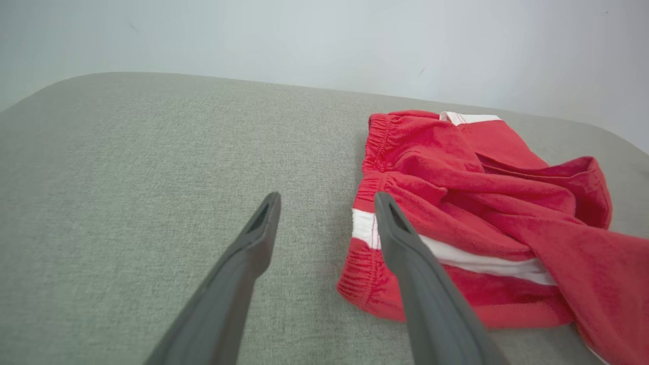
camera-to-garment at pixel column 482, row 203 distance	171 mm
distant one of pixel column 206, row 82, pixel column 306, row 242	pixel column 206, row 82
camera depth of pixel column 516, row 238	151 mm
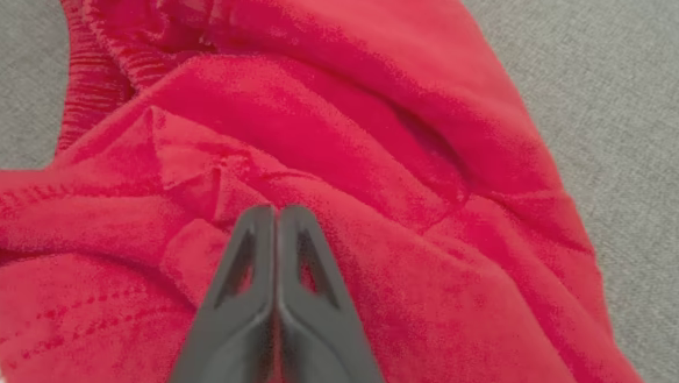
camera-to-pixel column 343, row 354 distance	68 mm
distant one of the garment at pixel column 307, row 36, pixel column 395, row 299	the garment at pixel column 307, row 36
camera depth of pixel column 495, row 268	108 mm
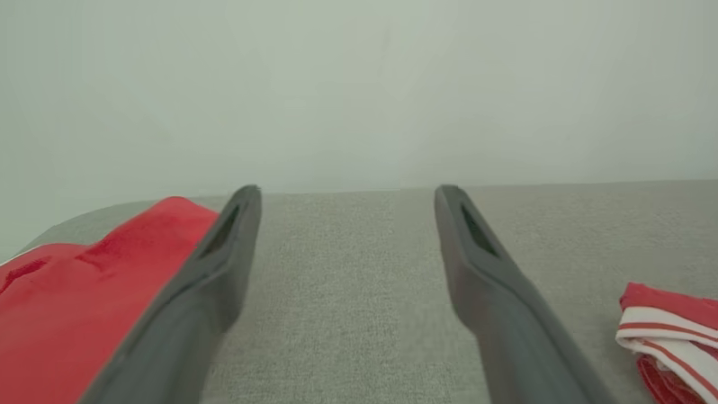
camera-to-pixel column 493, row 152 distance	593 mm
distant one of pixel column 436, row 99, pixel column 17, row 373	pixel column 436, row 99
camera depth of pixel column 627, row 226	363 mm
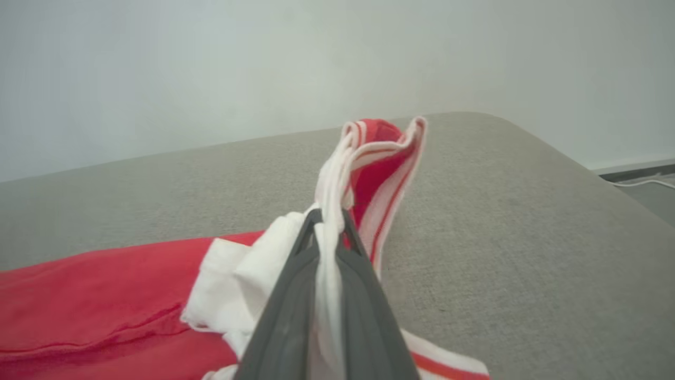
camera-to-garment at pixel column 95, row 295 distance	154 mm
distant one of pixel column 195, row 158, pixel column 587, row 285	pixel column 195, row 158
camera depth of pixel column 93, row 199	264 mm
